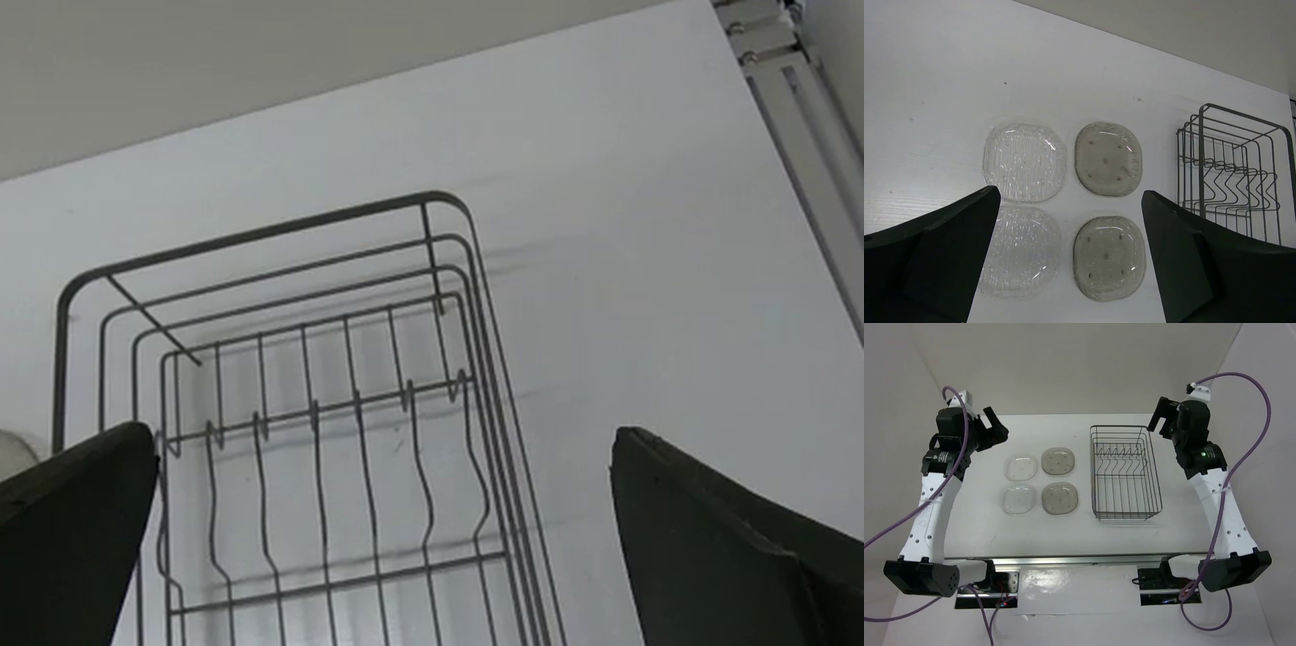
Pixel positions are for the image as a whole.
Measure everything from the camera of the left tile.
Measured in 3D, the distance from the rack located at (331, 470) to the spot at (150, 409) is 14.2cm.
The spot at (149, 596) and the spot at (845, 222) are 51.6cm apart.
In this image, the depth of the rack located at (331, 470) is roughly 50.7cm.
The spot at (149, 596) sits 49.7cm from the camera.
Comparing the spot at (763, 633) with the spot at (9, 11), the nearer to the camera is the spot at (763, 633).
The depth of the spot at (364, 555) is 48.2cm.
